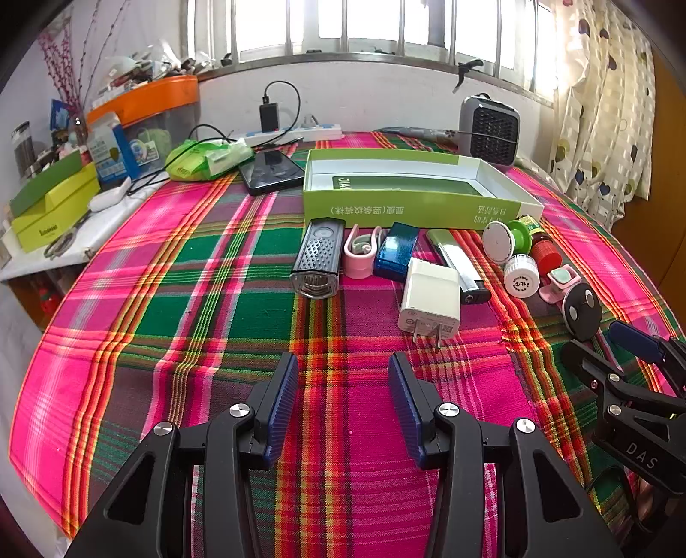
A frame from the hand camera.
Which is nearer to the camera, would you say: the point at (336, 430) or the point at (455, 498)?
point at (455, 498)
how far past the point at (420, 197) is the point at (183, 201), depth-wise
(Unit: inches)
3.4
Say which is more distant from the camera: the point at (385, 94) or the point at (380, 365).
point at (385, 94)
What's the depth of the point at (192, 329) in this frame, in inches?
5.5
How long would a straight line from the point at (183, 201) to the point at (385, 94) be, in inches?
20.8
I'm wondering how far the point at (420, 197) is from the point at (455, 498). (Unit: inches)
7.8
